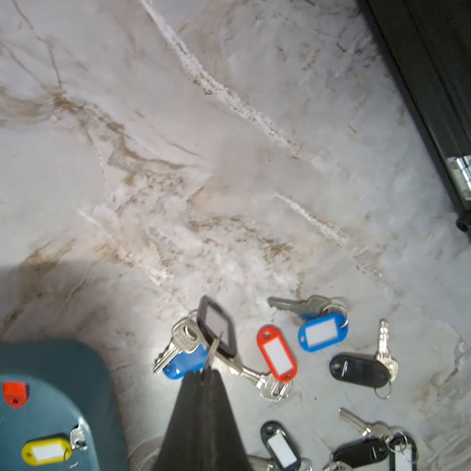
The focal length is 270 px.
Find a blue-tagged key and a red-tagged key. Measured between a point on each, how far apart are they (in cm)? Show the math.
Blue-tagged key: pixel (189, 362), depth ≈ 22.5 cm
Red-tagged key: pixel (272, 345), depth ≈ 22.4 cm
Gap in the image plane ≈ 7.2 cm
Depth gap = 22.5 - 22.4 = 0.1 cm
Straight-line distance = √(gap in the image plane² + depth gap²) = √(7.2² + 0.1²) = 7.2 cm
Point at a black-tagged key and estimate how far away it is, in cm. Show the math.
Location: (354, 368)
Edges: (330, 362), (389, 376)
Size in pixels = √((389 - 330)² + (376 - 362)²) = 61 px
Actual size ≈ 4.9 cm
Depth = focal length × actual size / size in pixels = 270 × 4.9 / 61 = 21.7 cm
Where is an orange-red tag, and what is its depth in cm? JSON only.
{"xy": [11, 391], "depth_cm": 23.4}
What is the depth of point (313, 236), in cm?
21.2
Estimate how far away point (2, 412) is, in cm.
24.2
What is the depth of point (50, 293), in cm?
22.5
